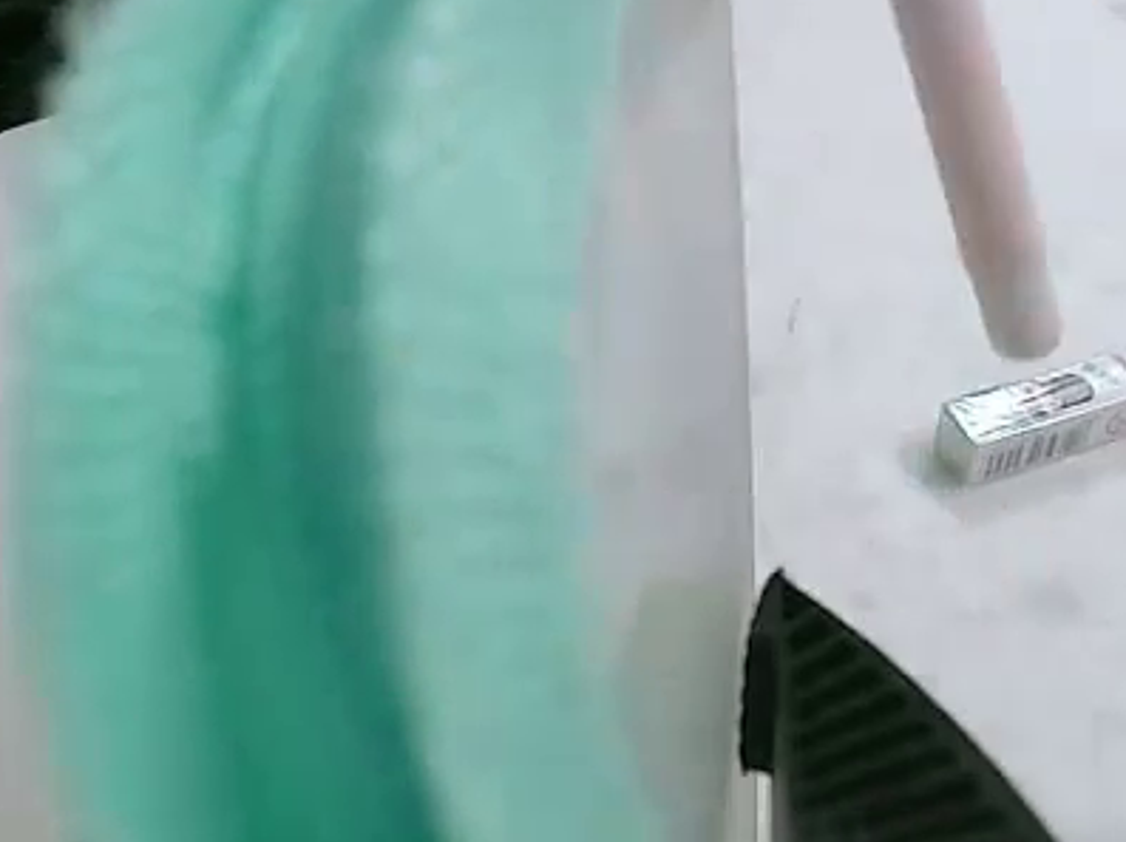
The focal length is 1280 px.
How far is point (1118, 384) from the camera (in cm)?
31.3
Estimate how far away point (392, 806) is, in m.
0.11
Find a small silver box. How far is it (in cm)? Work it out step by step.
Position in the image: (1059, 415)
Edges: (1049, 372), (1072, 454)
Span in pixels = sqrt((1072 - 1049)^2 + (454 - 372)^2) = 85 px
Actual span: about 2.1 cm
Depth = focal length * actual span / span in pixels = 1280 * 2.1 / 85 = 31.6 cm
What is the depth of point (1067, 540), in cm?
29.8
